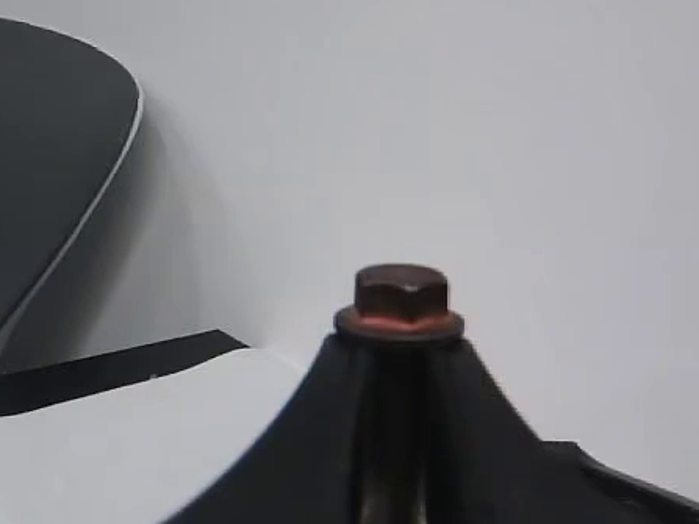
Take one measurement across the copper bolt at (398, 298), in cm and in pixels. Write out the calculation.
True size ≈ 1.2 cm
Opposite edges: (398, 265), (398, 341)
Size in the image = 341 - 265 = 76 px
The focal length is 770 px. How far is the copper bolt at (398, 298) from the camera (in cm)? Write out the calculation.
Depth = focal length · true size / size in the image = 770 · 1.2 / 76 = 12.2 cm
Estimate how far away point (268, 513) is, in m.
0.071
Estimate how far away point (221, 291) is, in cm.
84.9
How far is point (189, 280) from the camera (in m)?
0.870
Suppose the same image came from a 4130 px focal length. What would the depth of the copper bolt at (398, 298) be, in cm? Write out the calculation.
Depth = focal length · true size / size in the image = 4130 · 1.2 / 76 = 65.2 cm
